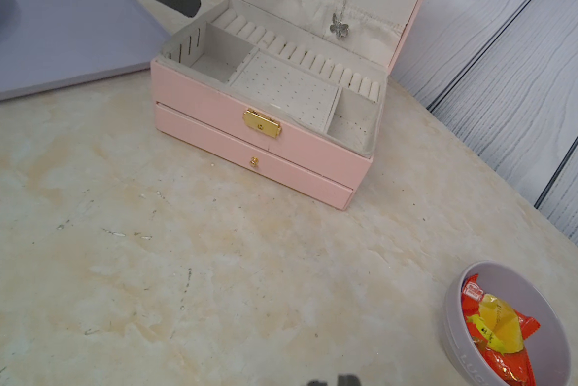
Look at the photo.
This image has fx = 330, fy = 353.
Moving straight at a fixed speed, which of the butterfly pendant or the red snack packet at pixel [511, 365] would take the camera more seconds to touch? the butterfly pendant
To get farther from the red snack packet at pixel [511, 365], which way should the gripper slide sideways in the camera's view, right or left? left
Is 'go left' good advice for getting the gripper to the red snack packet at pixel [511, 365], judging by the camera view? no
Scanning the photo bottom row first and moving up, which gets encountered later, the red snack packet at pixel [511, 365] or the butterfly pendant? the butterfly pendant
